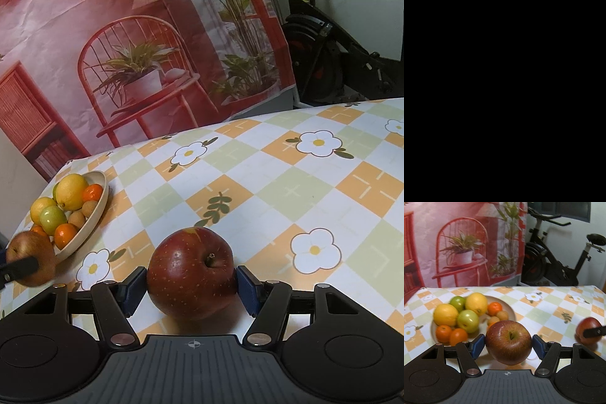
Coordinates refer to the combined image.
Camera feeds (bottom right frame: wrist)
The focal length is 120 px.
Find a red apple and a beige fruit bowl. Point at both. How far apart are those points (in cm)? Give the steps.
Red apple: pixel (508, 342), depth ≈ 13.3 cm
Beige fruit bowl: pixel (509, 310), depth ≈ 29.0 cm
Difference in the image plane ≈ 3.3 cm
Depth difference = 29.0 - 13.3 = 15.7 cm
Straight-line distance = √(difference in the image plane² + depth difference²) = √(3.3² + 15.7²) = 16.0 cm
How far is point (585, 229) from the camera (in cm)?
91.3
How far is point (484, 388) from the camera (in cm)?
4.7
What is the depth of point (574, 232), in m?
1.025
